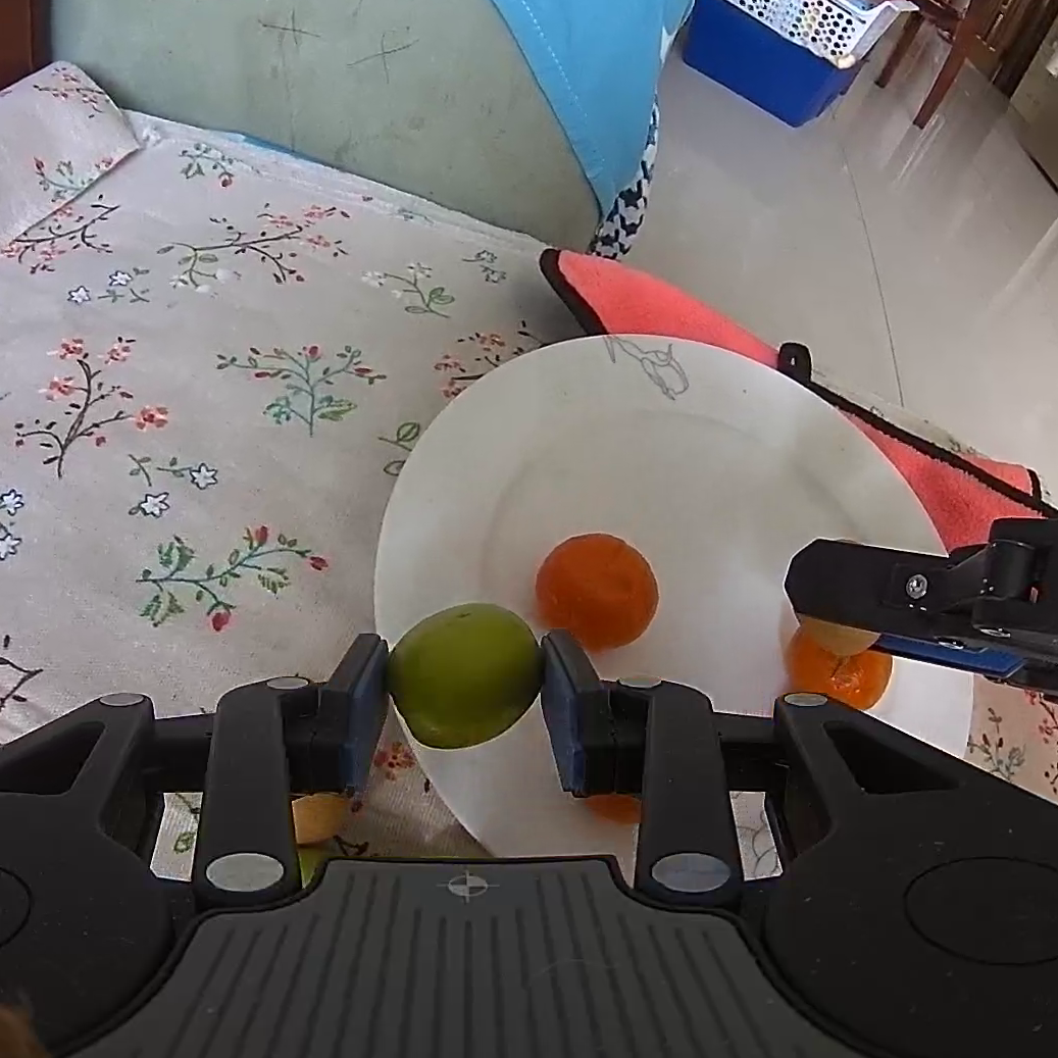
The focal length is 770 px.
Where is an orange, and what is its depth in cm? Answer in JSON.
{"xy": [596, 590], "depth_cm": 20.2}
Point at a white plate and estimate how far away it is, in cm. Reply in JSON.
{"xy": [673, 457], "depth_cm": 26.1}
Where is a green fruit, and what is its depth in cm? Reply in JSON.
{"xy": [463, 672], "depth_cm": 13.3}
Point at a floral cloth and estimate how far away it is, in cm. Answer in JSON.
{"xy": [10, 426], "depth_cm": 21.9}
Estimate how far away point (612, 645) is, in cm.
20.6
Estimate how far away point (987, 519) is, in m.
0.245
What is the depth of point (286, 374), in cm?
26.5
